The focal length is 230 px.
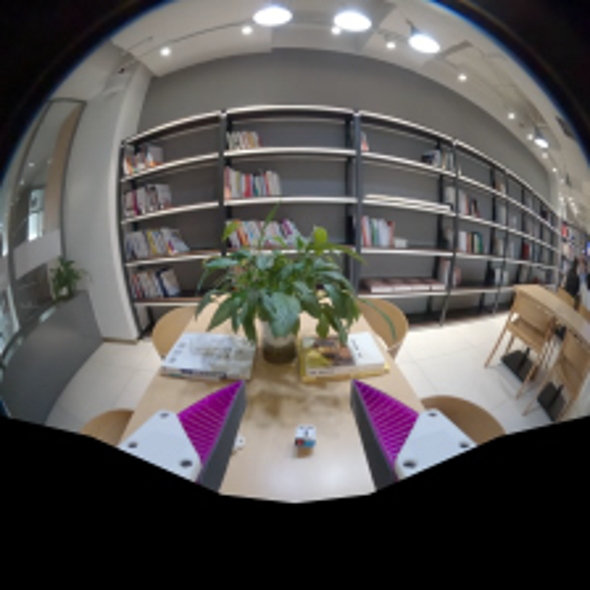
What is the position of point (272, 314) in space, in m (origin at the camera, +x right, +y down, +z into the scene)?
(-0.042, 0.037, 0.420)

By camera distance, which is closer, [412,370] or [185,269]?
[412,370]

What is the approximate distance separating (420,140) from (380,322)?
2.077 meters

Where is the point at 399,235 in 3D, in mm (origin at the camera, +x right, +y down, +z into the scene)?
(1036, -586, 2097)

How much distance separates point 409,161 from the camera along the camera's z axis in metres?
1.540

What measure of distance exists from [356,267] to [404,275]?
28.73 inches

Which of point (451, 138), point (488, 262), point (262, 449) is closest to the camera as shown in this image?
point (262, 449)

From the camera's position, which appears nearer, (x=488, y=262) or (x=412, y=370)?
(x=412, y=370)

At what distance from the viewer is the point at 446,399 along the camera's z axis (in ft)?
1.483

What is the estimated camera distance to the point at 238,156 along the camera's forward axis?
1.623 meters

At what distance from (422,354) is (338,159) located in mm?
1892

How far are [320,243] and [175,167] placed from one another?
1812 millimetres

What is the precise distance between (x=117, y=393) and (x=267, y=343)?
5.270ft

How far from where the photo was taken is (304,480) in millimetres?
290

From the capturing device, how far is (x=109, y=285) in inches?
65.76

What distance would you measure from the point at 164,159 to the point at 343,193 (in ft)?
5.781

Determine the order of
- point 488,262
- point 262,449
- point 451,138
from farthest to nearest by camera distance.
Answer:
point 488,262 → point 451,138 → point 262,449

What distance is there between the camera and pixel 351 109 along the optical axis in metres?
1.396

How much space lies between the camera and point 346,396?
1.599ft

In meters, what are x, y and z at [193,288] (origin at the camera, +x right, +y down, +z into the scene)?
(-1.008, -0.058, 2.126)

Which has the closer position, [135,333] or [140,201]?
[140,201]

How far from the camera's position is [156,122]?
1483 mm

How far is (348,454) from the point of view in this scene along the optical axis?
1.112ft
